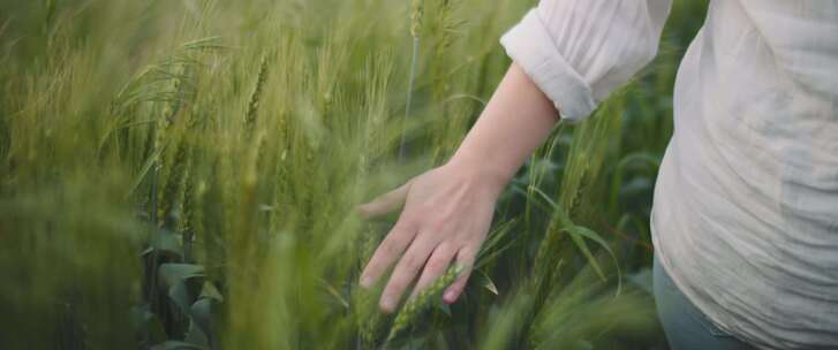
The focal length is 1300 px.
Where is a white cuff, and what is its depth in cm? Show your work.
Position in the image: (549, 68)
Edge pixels: (515, 25), (586, 116)
Size in pixels = sqrt((586 - 515)^2 + (116 - 25)^2) = 115 px
Physical size: about 11.4 cm
Depth = focal length * physical size / size in pixels = 1300 * 11.4 / 115 = 128.9 cm
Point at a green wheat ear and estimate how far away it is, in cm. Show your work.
Position in the image: (423, 301)
Edge pixels: (386, 341), (461, 265)
Size in pixels = sqrt((461 - 386)^2 + (341 - 265)^2) = 107 px
Physical size: about 9.9 cm
Depth = focal length * physical size / size in pixels = 1300 * 9.9 / 107 = 120.3 cm
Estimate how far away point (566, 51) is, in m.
1.305
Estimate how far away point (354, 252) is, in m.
1.302
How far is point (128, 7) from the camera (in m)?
1.484
